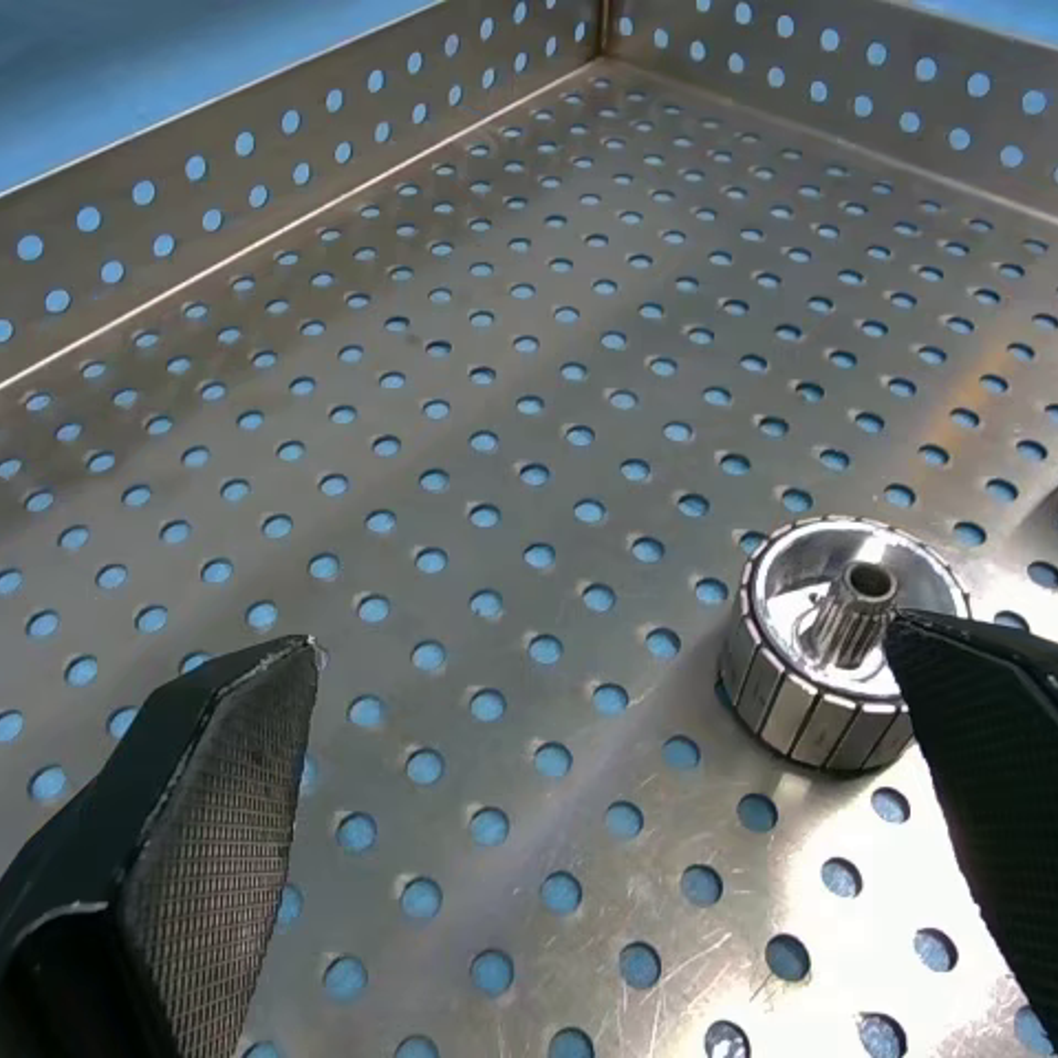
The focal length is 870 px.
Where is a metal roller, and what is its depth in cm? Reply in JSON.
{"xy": [807, 677], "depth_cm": 14.2}
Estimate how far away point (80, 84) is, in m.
0.299
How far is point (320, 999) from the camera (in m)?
0.132
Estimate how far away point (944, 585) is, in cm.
14.6
